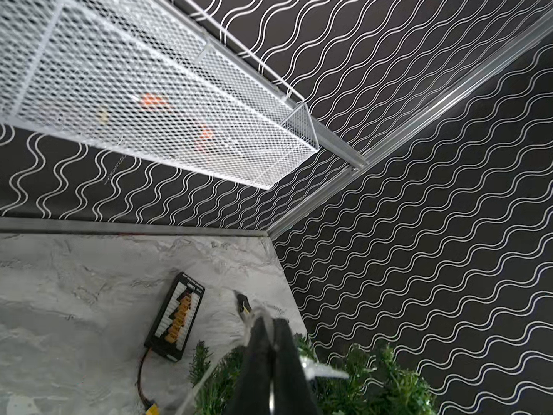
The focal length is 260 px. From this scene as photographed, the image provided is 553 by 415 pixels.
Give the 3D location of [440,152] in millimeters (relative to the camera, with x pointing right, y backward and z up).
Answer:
(448, -698, 143)

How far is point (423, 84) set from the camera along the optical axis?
61.5 centimetres

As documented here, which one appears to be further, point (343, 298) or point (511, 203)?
point (343, 298)

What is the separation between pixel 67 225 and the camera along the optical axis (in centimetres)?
46.7

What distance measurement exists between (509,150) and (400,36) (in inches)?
15.47

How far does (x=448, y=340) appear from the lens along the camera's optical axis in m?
0.651

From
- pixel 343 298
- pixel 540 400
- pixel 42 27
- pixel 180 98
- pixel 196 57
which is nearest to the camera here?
pixel 42 27

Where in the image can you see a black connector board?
(176, 318)

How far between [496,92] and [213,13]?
712 mm

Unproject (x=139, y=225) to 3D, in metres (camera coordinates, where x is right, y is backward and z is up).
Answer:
(-0.309, -0.583, -0.035)

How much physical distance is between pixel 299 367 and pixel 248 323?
632mm

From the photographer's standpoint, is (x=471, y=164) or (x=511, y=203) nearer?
(x=511, y=203)

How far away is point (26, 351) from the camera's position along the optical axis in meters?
0.352

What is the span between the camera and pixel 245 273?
750 mm

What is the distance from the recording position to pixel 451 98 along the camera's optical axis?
68.3 centimetres

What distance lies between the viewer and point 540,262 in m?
0.560

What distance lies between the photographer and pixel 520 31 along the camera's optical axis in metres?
0.597

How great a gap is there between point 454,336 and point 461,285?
0.115 m
